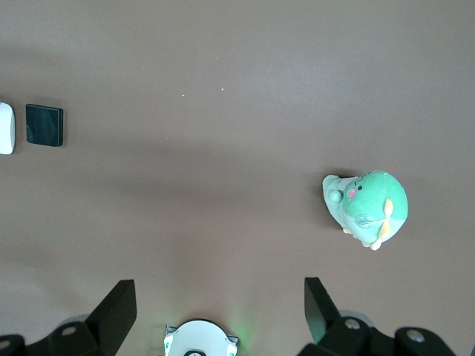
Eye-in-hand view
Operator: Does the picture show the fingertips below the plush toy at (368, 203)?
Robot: Yes.
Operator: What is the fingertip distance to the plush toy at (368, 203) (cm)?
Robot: About 36.8 centimetres.
